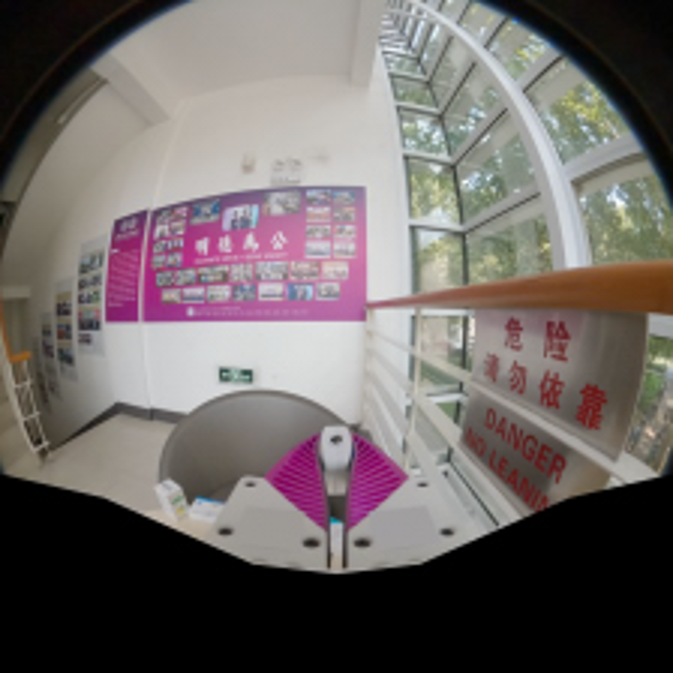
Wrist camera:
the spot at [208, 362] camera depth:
218 centimeters.
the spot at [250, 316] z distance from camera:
213 centimeters.
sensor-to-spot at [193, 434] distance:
89 centimeters.
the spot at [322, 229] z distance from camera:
204 centimeters.
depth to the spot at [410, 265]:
210 centimeters.
